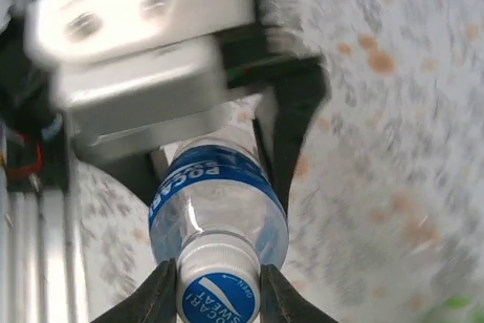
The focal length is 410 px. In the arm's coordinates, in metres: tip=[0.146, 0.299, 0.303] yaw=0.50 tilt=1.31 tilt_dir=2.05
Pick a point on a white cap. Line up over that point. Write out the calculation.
White cap: pixel (217, 264)
Where the gripper would land: (220, 271)
Error right in the picture ≈ -0.003 m
Error up in the picture ≈ -0.003 m
Picture right, in the arm's axes = (cos(yaw), sin(yaw)) = (cos(0.50), sin(0.50)) = (0.878, 0.479)
Picture up, in the arm's axes = (-sin(yaw), cos(yaw)) = (-0.479, 0.878)
Move = error right × picture right + error up × picture up = -0.003 × (0.878, 0.479) + (-0.003) × (-0.479, 0.878) = (-0.001, -0.004) m
Target = tip + move = (0.146, 0.299) + (-0.001, -0.004) = (0.145, 0.295) m
Length of the move = √((-0.001)² + (-0.004)²) = 0.004 m
Lined up before moving (within 0.02 m)? 0.004 < 0.02, so yes
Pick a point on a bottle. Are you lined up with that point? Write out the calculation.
Bottle: pixel (217, 215)
Where the gripper would land: (220, 271)
Error right in the picture ≈ -0.002 m
Error up in the picture ≈ 0.026 m
Picture right, in the arm's axes = (cos(yaw), sin(yaw)) = (cos(0.50), sin(0.50)) = (0.878, 0.479)
Picture up, in the arm's axes = (-sin(yaw), cos(yaw)) = (-0.479, 0.878)
Move = error right × picture right + error up × picture up = -0.002 × (0.878, 0.479) + 0.026 × (-0.479, 0.878) = (-0.014, 0.022) m
Target = tip + move = (0.146, 0.299) + (-0.014, 0.022) = (0.132, 0.321) m
Length of the move = √((-0.014)² + 0.022²) = 0.026 m
Lined up (within 0.02 m)? 0.026 ≥ 0.02, so no
